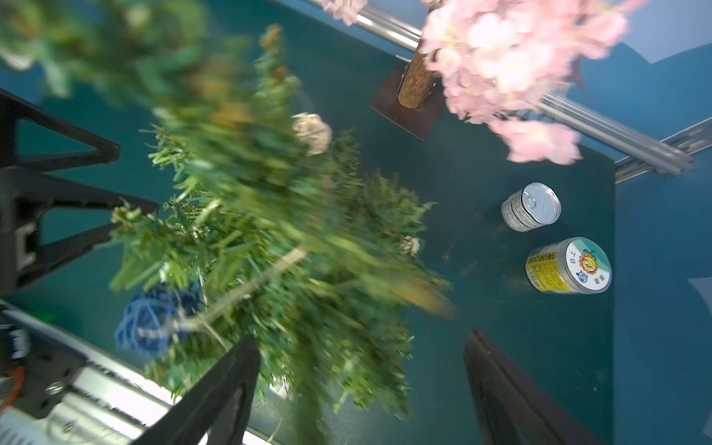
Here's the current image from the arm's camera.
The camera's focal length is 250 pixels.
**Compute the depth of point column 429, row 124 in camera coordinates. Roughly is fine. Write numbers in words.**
five hundred sixty-three millimetres

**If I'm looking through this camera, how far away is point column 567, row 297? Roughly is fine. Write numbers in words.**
four hundred eighty-two millimetres

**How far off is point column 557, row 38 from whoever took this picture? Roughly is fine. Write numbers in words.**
one hundred seventy millimetres

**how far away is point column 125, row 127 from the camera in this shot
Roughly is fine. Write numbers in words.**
four hundred sixty-five millimetres

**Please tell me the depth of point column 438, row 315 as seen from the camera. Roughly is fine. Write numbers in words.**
four hundred thirty-eight millimetres

